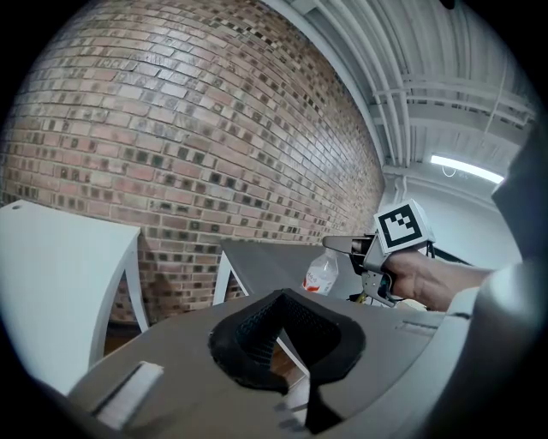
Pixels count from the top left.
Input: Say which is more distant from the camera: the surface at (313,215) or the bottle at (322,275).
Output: surface at (313,215)
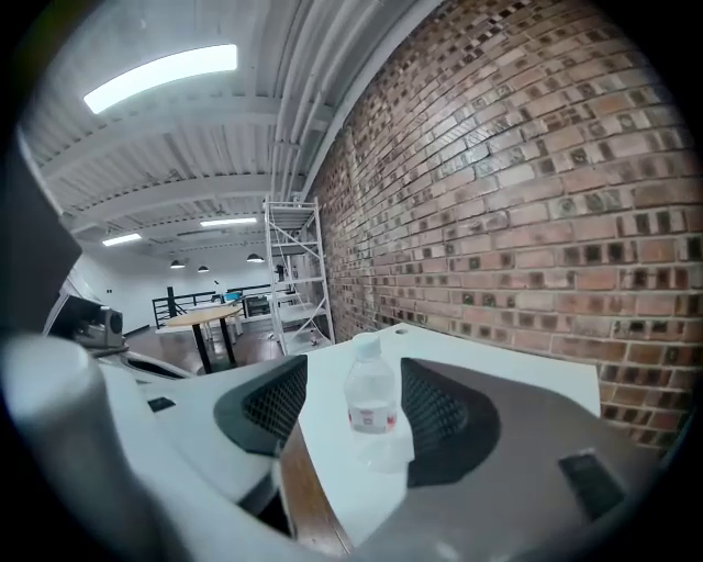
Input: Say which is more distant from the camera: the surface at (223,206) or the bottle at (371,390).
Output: surface at (223,206)
